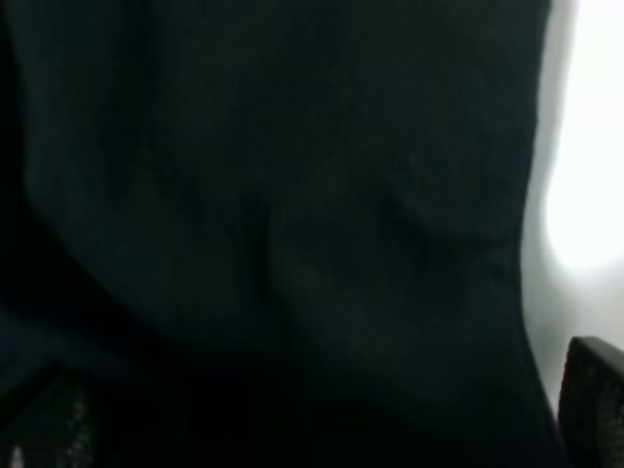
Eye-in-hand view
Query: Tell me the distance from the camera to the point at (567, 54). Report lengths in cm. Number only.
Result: 10.3
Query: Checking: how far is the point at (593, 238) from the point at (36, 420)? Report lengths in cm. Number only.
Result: 10.5
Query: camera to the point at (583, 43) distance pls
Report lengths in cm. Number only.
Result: 10.2
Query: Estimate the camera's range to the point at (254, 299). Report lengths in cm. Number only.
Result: 11.3
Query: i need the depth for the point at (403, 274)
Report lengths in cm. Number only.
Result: 11.3
